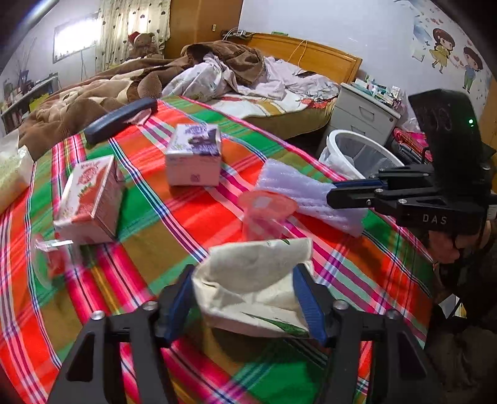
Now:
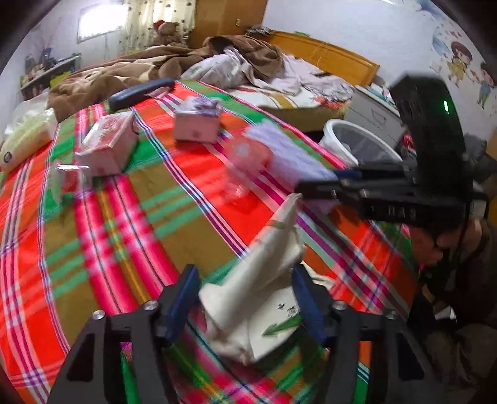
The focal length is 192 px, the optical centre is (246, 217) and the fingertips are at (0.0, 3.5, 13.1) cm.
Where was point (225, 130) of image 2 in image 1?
[226, 164]
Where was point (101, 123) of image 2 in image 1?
[78, 175]
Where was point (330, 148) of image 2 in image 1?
[339, 169]
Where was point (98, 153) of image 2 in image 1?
[79, 224]
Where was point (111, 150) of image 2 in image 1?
[95, 219]
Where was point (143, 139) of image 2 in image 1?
[131, 186]
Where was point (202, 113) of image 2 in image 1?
[201, 152]
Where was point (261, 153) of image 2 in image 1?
[284, 205]
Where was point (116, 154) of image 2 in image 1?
[102, 221]
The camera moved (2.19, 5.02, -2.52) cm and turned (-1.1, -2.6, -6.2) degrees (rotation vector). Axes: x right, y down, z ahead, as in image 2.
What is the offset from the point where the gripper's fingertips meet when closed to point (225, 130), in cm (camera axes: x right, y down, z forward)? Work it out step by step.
Match in image 1: (226, 164)
Lens distortion: too large to triangulate
Depth ≈ 23.5 cm
Right of the camera ≈ -2.9 cm
Down from the camera ≈ -11.7 cm
Offset = (right, down, depth) − fingertips = (-2.9, -11.7, 23.5) − (0.0, 3.5, 13.1) = (-2.9, -15.2, 10.4) cm
Is that point where the fingertips would close? no
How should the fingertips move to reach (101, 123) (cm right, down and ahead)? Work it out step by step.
Match in image 1: (78, 175)
Lens distortion: too large to triangulate
Depth ≈ 15.1 cm
Right of the camera ≈ -16.6 cm
Down from the camera ≈ -10.8 cm
Offset = (right, down, depth) − fingertips = (-16.6, -10.8, 15.1) − (0.0, 3.5, 13.1) = (-16.6, -14.3, 2.0) cm
Is that point where the fingertips would close? no
